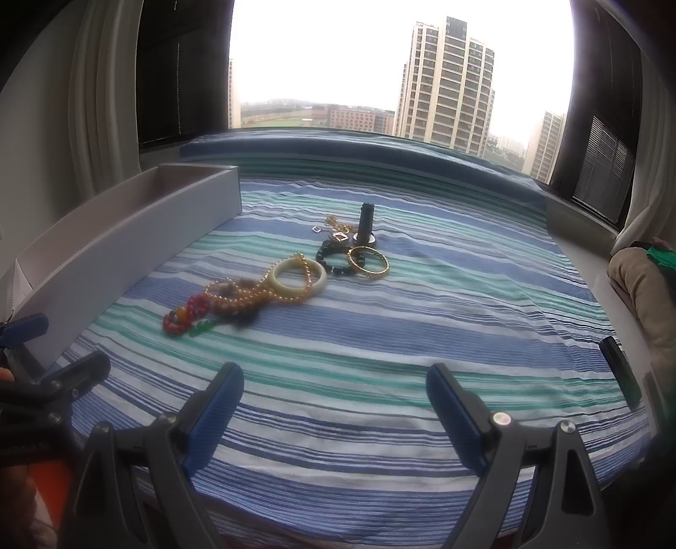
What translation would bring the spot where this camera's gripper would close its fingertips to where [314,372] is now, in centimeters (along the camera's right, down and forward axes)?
(-2.3, 4.5, 12.2)

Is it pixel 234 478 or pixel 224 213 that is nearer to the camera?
pixel 234 478

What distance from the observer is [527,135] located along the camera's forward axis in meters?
0.634

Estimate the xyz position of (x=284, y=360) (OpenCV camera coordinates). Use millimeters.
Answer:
(-53, 72, 258)

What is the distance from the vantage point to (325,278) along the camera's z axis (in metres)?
0.347

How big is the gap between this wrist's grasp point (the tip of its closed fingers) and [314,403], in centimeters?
11.9

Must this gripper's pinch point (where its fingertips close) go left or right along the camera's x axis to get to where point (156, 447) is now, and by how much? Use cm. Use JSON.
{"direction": "left", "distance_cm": 5.3}

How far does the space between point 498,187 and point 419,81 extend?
43.2 cm

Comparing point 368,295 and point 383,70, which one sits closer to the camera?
point 368,295

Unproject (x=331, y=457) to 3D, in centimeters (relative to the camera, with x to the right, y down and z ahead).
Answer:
(-0.3, 14.1, 18.7)

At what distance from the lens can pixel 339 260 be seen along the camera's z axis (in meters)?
0.400

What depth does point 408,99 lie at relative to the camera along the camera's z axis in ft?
2.163

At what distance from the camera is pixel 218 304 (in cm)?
29.9

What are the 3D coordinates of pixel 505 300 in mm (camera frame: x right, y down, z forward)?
(276, 17, 359)

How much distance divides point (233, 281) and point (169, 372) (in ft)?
0.493

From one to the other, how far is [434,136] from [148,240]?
872 millimetres

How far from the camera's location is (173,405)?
20.1cm

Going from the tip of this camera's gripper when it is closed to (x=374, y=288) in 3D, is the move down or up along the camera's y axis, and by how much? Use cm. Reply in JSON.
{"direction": "up", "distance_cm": 3.9}

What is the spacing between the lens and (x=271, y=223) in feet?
1.544

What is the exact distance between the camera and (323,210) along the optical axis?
0.534 m

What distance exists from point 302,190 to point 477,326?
0.504 m

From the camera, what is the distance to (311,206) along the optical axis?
54.5 cm

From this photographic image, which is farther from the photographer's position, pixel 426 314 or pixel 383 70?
pixel 383 70

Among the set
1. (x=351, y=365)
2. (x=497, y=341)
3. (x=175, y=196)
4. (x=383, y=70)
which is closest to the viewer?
(x=351, y=365)

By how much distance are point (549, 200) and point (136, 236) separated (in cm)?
108.4

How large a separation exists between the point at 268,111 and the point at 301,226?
23.21 inches

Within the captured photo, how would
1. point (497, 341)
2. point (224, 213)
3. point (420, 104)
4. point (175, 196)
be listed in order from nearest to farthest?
point (497, 341) < point (175, 196) < point (224, 213) < point (420, 104)
